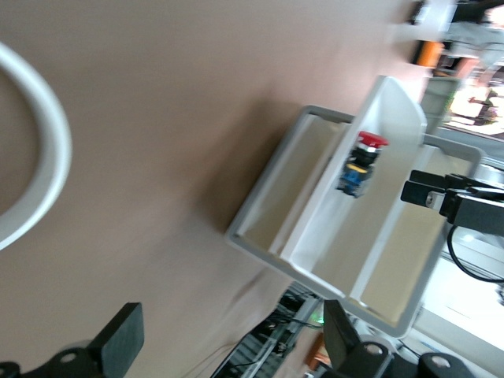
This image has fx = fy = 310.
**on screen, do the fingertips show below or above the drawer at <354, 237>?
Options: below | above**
below

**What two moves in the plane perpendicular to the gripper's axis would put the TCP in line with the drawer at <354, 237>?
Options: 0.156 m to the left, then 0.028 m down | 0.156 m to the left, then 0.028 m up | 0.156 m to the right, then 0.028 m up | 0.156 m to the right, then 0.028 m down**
0.156 m to the right, then 0.028 m down

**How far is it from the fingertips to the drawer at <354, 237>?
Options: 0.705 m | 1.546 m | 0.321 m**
0.321 m

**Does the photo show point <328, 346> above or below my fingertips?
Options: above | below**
below

